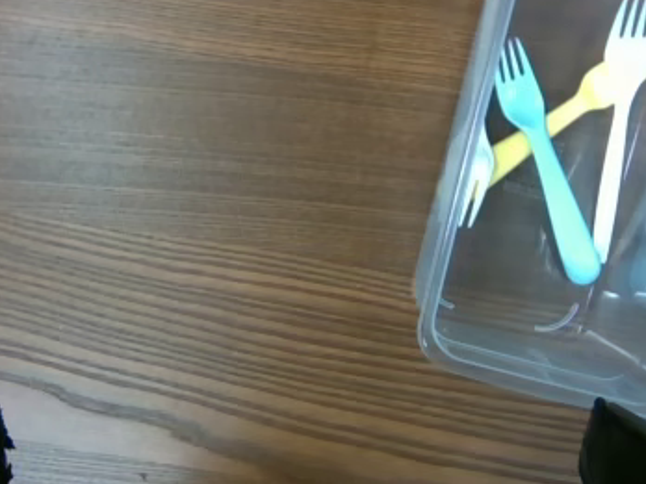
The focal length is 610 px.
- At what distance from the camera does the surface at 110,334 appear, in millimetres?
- 397 millimetres
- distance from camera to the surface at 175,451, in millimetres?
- 402 millimetres
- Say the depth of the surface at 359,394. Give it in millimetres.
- 399 millimetres
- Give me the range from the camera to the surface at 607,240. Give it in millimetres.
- 393 millimetres
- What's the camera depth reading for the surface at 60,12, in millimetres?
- 383 millimetres
